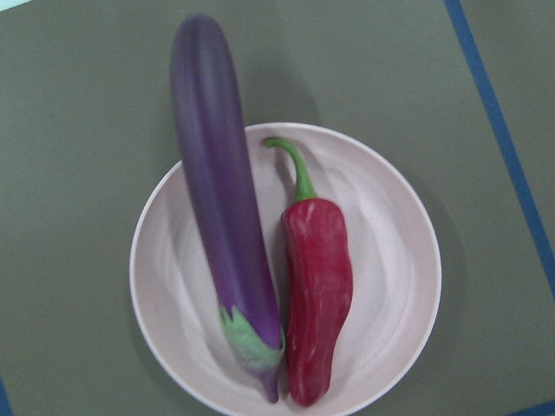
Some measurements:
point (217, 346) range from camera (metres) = 0.275
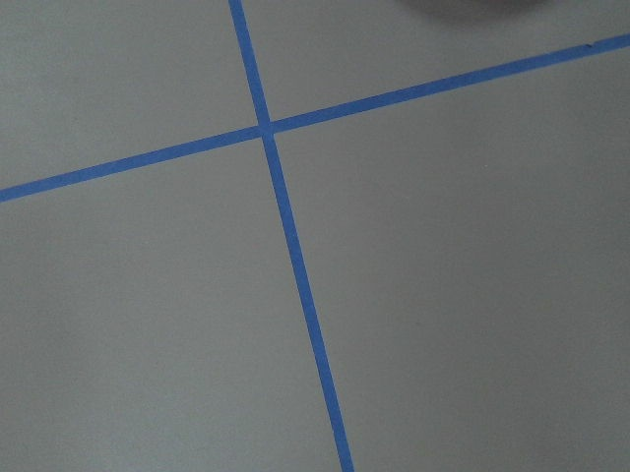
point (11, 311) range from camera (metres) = 0.391
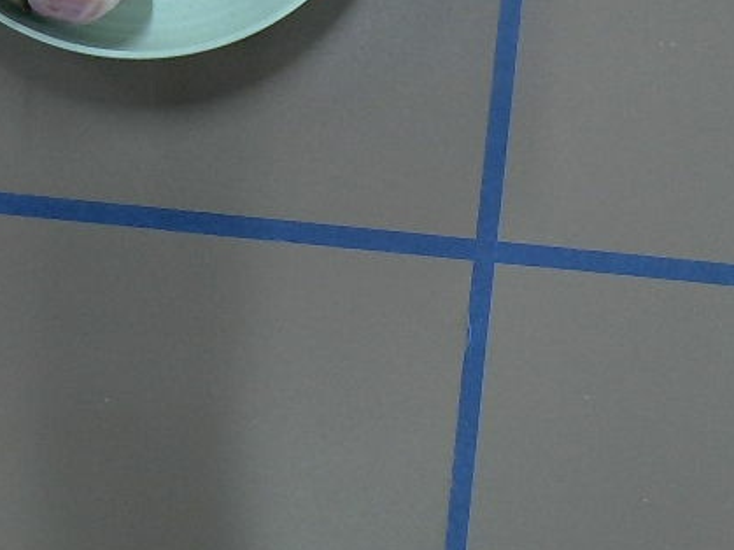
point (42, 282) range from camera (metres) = 0.366
